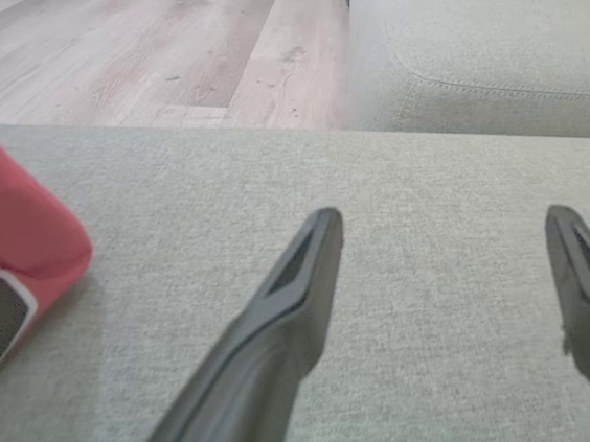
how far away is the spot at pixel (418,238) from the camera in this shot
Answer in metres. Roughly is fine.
0.23 metres
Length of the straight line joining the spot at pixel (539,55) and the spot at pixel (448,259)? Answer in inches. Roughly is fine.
17 inches
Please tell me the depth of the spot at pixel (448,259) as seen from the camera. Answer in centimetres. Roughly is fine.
21 centimetres
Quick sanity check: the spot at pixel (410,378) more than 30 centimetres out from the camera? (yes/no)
no
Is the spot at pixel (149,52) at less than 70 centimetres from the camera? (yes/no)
no
